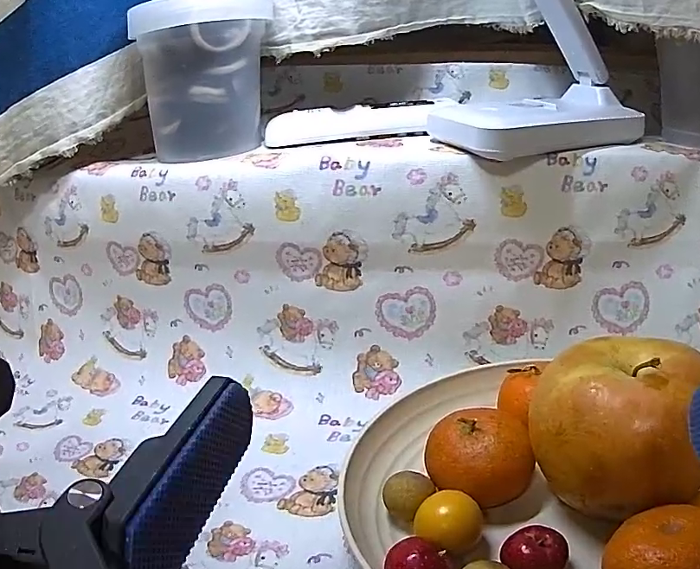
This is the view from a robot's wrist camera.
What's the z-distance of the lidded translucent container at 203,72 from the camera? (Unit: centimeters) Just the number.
31
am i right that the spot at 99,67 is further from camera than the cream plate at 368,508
Yes.
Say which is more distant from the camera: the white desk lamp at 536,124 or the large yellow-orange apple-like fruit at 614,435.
white desk lamp
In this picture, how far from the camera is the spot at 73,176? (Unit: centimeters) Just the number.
35
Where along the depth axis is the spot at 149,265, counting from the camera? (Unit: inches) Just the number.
14
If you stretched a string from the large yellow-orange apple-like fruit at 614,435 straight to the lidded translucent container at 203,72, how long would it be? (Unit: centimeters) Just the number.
30
